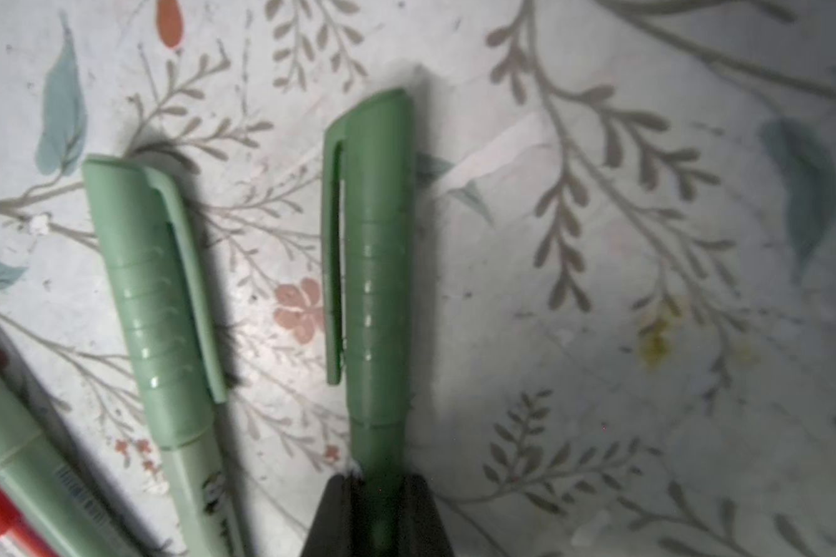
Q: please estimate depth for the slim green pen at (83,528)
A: about 10.1 cm
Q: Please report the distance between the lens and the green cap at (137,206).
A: about 8.4 cm
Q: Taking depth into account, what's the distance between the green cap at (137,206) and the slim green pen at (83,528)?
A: about 7.6 cm
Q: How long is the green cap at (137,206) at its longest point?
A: about 5.5 cm
